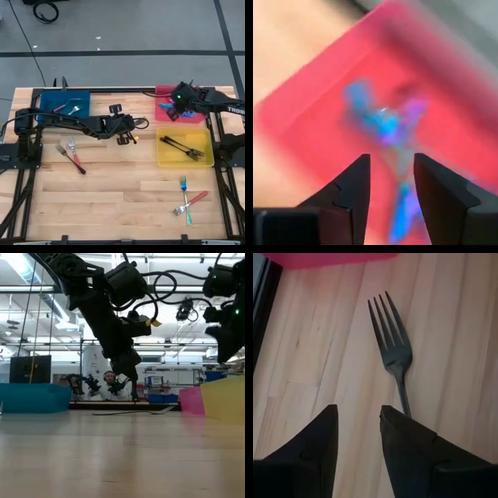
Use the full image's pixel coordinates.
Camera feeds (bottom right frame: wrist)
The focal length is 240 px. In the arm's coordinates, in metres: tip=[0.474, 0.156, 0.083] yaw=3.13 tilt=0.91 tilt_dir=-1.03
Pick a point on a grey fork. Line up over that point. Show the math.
Grey fork: pixel (394, 359)
Spot straight below the gripper: (421, 439)
Offset right in the picture ≈ -0.011 m
Offset up in the picture ≈ 0.064 m
Picture right, in the arm's axes = (cos(yaw), sin(yaw)) = (cos(3.13), sin(3.13)) = (-1.000, 0.012)
Picture up, in the arm's axes = (-sin(yaw), cos(yaw)) = (-0.012, -1.000)
Move = offset right × picture right + offset up × picture up = -0.011 × (-1.000, 0.012) + 0.064 × (-0.012, -1.000) = (0.010, -0.064) m
Target = tip + move = (0.474, 0.156) + (0.010, -0.064) = (0.484, 0.092) m
Length of the move = √(0.010² + (-0.064)²) = 0.065 m
Lined up before the move (within 0.02 m)? 0.065 ≥ 0.02, so no
